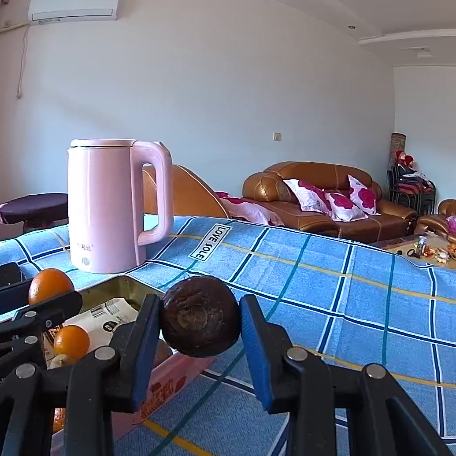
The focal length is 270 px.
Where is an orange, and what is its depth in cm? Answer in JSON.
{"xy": [51, 283], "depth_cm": 16.7}
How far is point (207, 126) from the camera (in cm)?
238.4
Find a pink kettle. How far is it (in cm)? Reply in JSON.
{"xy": [105, 169], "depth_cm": 38.6}
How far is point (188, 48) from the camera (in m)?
2.094
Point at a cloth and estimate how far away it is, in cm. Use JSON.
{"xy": [401, 328], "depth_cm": 25.9}
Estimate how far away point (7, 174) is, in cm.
185.7
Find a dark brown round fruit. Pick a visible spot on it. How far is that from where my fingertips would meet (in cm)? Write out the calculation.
Where the fingertips would meet: pixel (200, 306), depth ~ 12.9 cm
Dark brown round fruit: pixel (200, 318), depth ~ 10.9 cm
Ahead = object depth - fingertip depth = 10.9 - 12.9 = -2.0 cm
Right of the fingertips ~ 0.0 cm
Down from the fingertips ~ 0.0 cm
Distance = sqrt(ahead**2 + right**2 + down**2) = sqrt((-2.0)**2 + 0.0**2 + 0.0**2) = 2.0 cm
